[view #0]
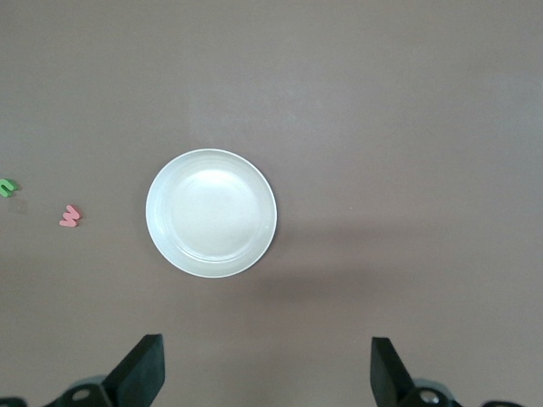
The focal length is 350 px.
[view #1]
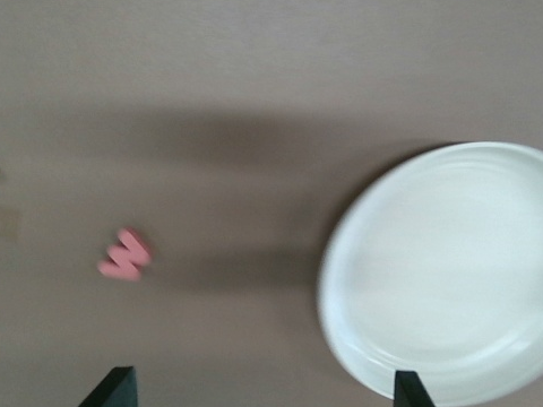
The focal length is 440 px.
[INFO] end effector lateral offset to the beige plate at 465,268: 5.2 in right.
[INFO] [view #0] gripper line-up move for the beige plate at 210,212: 4.6 in left; 0.8 in up.
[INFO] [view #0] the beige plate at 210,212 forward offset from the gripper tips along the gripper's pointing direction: 15.7 in.
